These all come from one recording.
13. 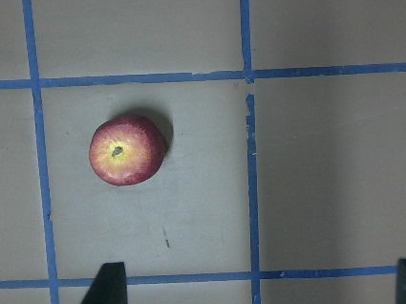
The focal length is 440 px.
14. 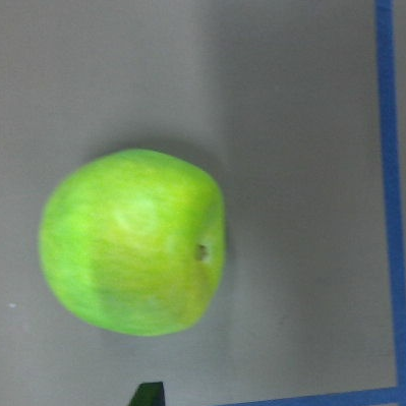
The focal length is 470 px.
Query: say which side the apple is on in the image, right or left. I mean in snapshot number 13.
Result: Left.
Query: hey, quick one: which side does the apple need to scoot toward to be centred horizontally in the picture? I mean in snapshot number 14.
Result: Right.
